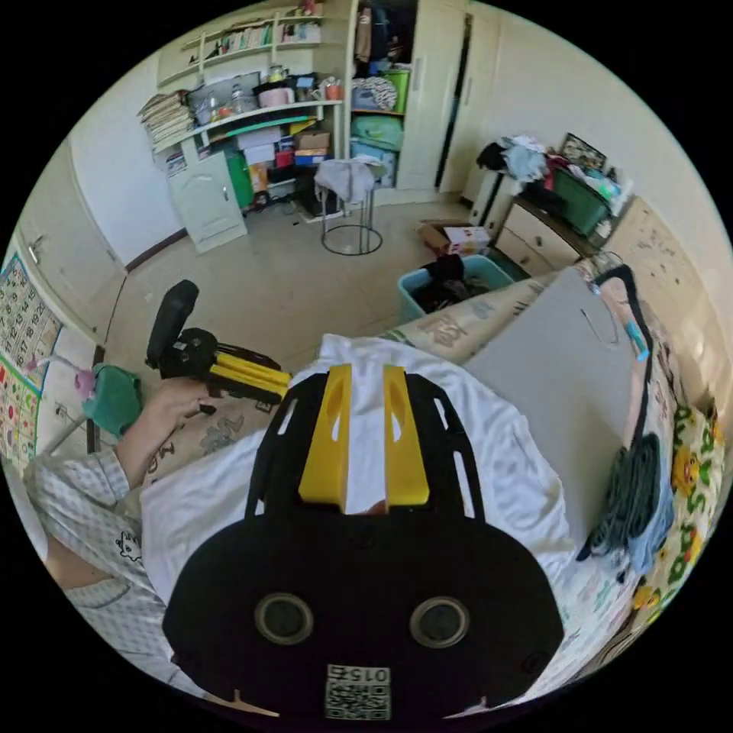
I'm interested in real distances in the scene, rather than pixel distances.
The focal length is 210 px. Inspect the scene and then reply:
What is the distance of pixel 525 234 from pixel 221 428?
5.340 ft

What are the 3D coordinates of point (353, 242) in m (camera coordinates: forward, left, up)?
(1.228, 0.076, 0.835)

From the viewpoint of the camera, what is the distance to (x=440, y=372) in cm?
31.5

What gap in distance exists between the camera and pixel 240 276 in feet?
3.49

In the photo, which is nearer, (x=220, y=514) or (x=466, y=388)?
(x=220, y=514)

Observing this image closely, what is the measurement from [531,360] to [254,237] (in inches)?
68.26

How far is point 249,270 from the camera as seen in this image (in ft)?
3.57

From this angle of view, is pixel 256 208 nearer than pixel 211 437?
No

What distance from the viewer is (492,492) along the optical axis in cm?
24.0

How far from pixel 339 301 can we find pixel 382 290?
9.07 inches

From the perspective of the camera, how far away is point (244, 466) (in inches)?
9.29

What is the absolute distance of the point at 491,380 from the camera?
1.036 ft

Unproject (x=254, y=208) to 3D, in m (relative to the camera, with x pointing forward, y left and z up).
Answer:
(1.447, 1.009, 1.490)

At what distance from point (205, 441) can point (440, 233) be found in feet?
4.80

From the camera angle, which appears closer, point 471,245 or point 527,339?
point 527,339

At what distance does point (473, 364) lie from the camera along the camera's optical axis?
0.33 metres

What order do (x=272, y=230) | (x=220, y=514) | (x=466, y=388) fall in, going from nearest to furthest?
(x=220, y=514) → (x=466, y=388) → (x=272, y=230)

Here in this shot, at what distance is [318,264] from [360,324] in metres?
0.50

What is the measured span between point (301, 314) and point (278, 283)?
0.931ft

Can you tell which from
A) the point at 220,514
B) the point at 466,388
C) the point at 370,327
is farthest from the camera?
the point at 370,327

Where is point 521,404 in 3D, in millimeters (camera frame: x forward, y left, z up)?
(300, -260, -53)

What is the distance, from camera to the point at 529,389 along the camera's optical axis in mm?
313

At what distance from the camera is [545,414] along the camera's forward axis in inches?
11.57
